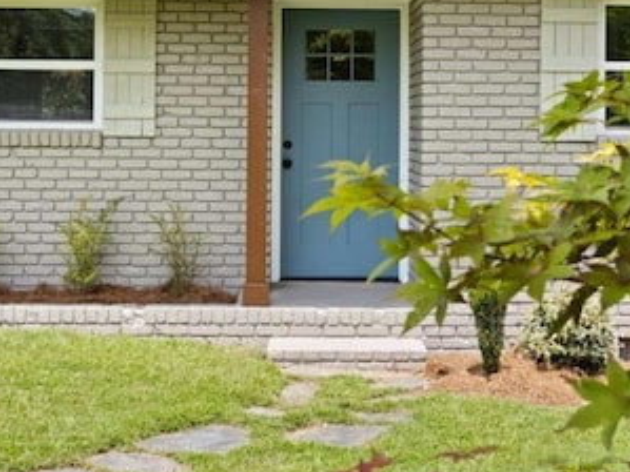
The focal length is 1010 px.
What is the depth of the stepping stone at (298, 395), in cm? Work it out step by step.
Opposite edges: (278, 394), (317, 390)
Real size ≈ 23.6 cm
Size in the image = sqrt((317 - 278)^2 + (394 - 390)^2) = 39 px
Distance from the camera = focal length * real size / size in the image = 1010 * 23.6 / 39 = 611.2 cm
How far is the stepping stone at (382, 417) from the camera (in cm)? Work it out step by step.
Opposite edges: (357, 417), (410, 414)
Real size ≈ 29.4 cm
Size in the image = sqrt((410 - 357)^2 + (417 - 414)^2) = 53 px
Distance from the camera = focal length * real size / size in the image = 1010 * 29.4 / 53 = 560.3 cm
